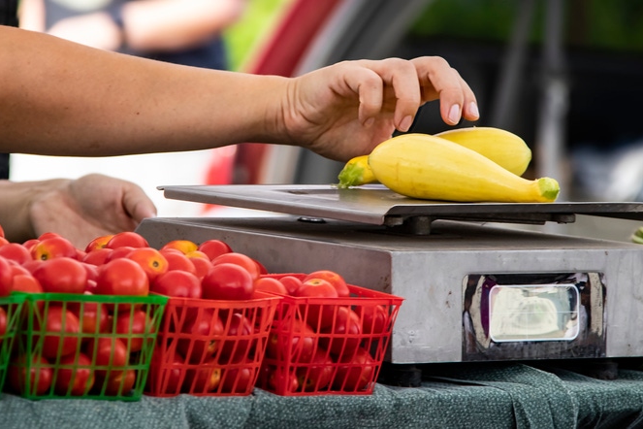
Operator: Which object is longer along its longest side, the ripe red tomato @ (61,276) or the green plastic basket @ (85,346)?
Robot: green plastic basket
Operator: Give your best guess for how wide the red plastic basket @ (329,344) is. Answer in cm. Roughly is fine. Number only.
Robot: 10
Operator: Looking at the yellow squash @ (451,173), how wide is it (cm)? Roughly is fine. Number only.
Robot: 5
